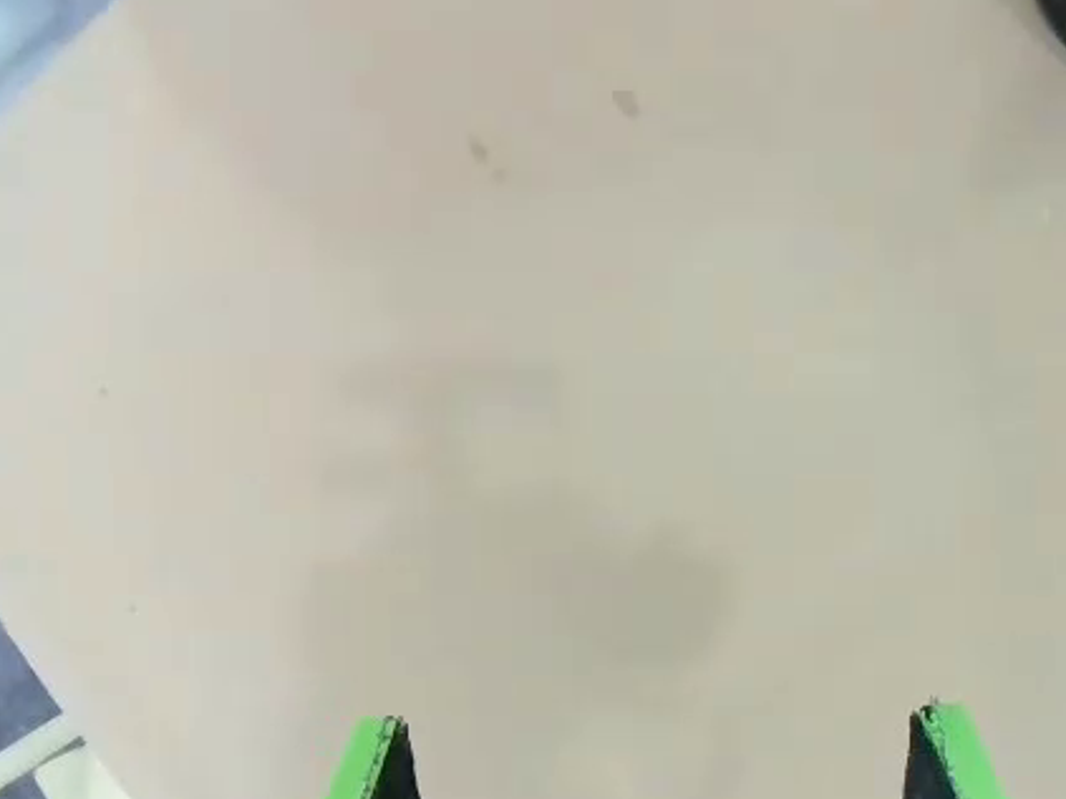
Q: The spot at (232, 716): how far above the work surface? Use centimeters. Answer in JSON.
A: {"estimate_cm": 0.0}
